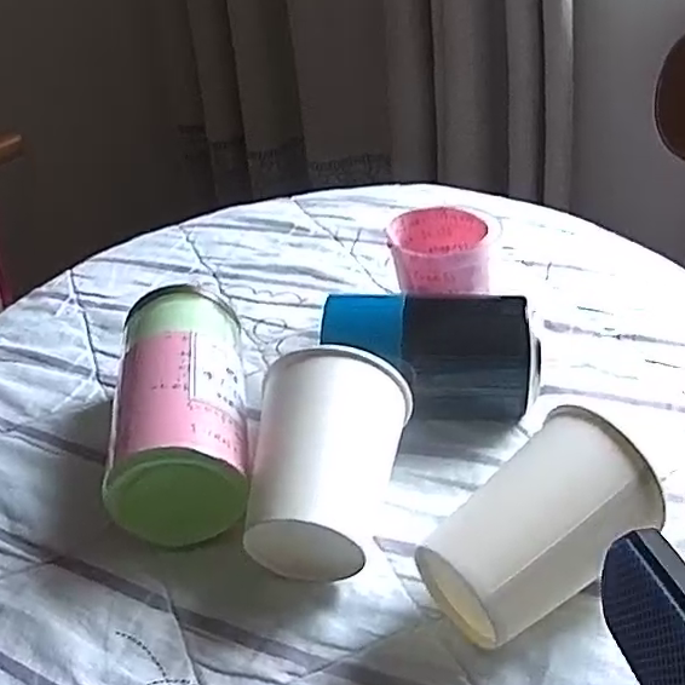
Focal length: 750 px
The white paper cup at (335, 406) length in cm? Round it. Leave out the unit.
=> 10
Where along the depth axis is the white paper cup at (335, 406), counting from the camera in cm? Round it. Leave out the unit.
=> 32
Estimate the white paper cup at (335, 406)'s real width, not how big it looks in the image. (in cm) Round it. Leave out the unit.
=> 6
Estimate the camera's range to the pink cup at (442, 248). (in cm) Round it. Leave out the unit.
=> 44
